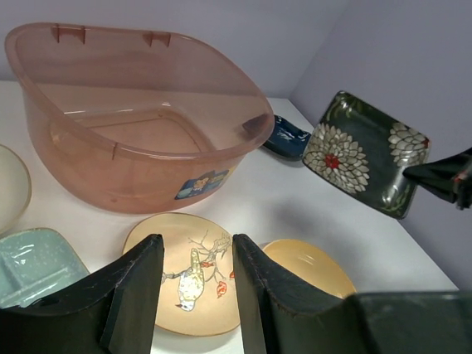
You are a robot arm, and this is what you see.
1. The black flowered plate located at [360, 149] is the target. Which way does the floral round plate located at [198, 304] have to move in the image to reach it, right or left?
right
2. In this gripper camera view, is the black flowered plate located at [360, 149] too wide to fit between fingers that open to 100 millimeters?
yes
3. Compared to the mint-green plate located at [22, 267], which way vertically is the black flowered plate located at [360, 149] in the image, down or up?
up
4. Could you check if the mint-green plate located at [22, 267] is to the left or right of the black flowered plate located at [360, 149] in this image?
left
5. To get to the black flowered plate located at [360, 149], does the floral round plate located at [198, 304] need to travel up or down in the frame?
up
